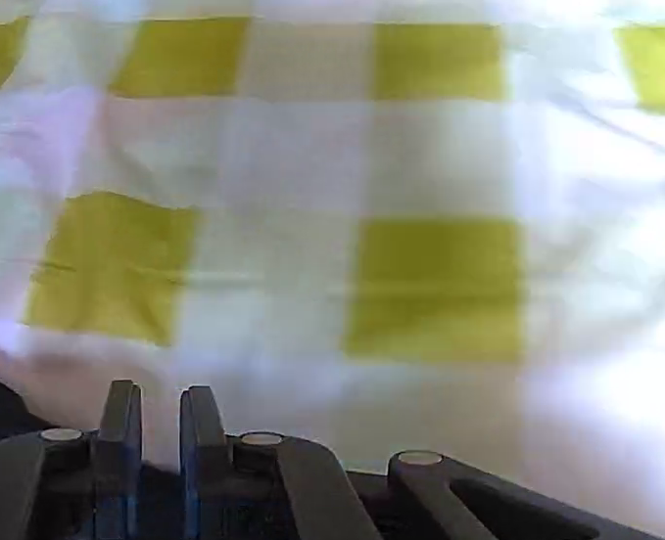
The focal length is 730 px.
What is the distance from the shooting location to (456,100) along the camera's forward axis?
0.281 meters

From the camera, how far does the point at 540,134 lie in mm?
267

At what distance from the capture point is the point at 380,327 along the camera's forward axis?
0.733 ft

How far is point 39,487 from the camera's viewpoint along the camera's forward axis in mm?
78

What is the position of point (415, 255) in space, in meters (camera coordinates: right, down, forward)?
(0.027, -0.004, 0.239)

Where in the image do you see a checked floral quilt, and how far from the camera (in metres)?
[253, 100], 0.287 metres

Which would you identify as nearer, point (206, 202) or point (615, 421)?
point (615, 421)

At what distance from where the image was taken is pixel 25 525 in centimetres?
6.7

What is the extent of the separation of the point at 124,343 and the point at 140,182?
69 millimetres

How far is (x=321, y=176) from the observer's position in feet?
0.858

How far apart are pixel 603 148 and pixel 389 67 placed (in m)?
0.095

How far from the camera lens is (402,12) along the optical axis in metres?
0.319

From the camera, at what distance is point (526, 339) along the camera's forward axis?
0.217m

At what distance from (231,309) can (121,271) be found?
42 millimetres

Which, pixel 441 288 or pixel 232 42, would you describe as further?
pixel 232 42

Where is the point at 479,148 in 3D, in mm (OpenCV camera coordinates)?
(56, -44, 265)

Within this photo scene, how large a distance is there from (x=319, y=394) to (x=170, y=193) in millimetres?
97

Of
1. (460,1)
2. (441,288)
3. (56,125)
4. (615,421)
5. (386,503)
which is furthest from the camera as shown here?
(460,1)
